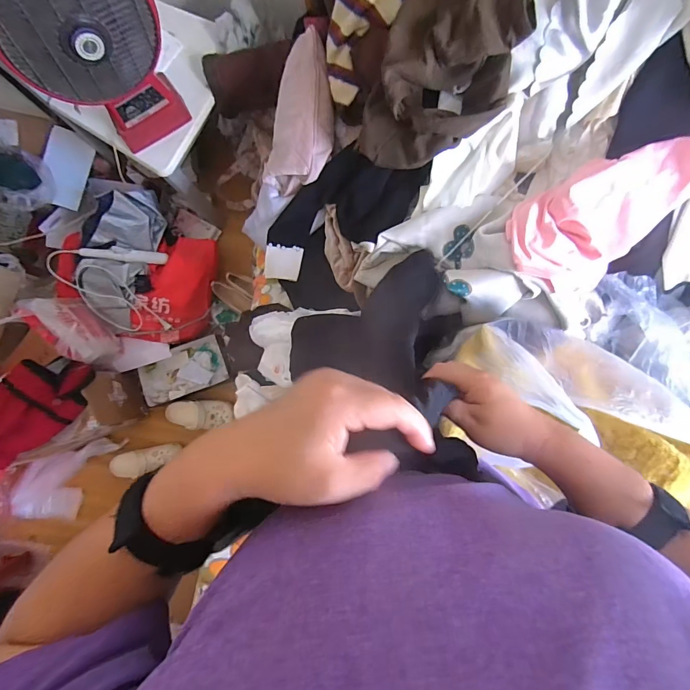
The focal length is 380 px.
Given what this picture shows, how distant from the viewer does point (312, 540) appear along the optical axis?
0.655 ft

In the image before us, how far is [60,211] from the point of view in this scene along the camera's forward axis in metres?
1.242

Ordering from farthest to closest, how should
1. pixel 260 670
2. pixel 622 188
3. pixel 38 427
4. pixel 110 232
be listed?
pixel 110 232, pixel 38 427, pixel 622 188, pixel 260 670

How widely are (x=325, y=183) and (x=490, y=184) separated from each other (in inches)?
12.97

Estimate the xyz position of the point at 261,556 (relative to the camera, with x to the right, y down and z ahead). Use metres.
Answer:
(-0.044, 0.110, 0.200)

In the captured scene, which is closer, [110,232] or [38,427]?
[38,427]

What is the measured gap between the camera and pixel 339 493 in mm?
205

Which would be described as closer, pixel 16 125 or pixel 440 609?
pixel 440 609

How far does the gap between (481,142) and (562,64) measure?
15.1 cm

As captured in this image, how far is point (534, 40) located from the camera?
0.594 metres

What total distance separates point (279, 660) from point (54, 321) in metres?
1.272

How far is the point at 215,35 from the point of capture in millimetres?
946

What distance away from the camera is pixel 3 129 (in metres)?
1.180

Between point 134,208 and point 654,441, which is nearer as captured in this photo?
point 654,441

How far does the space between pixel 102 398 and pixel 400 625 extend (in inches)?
48.32

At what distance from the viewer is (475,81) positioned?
2.105ft

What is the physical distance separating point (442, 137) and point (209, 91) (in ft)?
2.174

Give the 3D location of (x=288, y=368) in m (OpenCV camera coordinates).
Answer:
(-0.118, 0.049, 0.791)

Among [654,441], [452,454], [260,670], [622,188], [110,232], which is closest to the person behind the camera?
[260,670]

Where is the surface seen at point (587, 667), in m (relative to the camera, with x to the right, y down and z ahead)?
(0.094, 0.125, 0.148)

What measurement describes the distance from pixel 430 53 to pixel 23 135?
132.9 centimetres

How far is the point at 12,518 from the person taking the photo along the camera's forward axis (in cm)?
129.4

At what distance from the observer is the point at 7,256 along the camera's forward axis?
1209 mm
